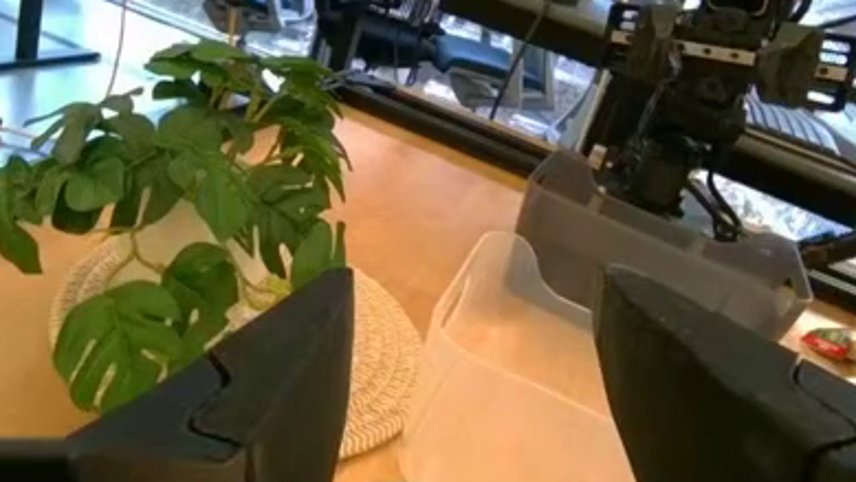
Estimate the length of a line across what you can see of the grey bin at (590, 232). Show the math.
True size ≈ 18.7 cm
Edges: (523, 207), (796, 318)
Apparent size = sqrt((796 - 523)^2 + (318 - 207)^2) = 295 px
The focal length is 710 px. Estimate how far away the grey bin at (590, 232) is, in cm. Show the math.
Depth = focal length * true size / apparent size = 710 * 18.7 / 295 = 45.0 cm
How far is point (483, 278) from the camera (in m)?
0.437
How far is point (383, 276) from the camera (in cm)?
48.6
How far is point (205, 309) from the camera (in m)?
0.299
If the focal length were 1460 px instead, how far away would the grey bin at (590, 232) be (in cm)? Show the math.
Depth = focal length * true size / apparent size = 1460 * 18.7 / 295 = 92.5 cm
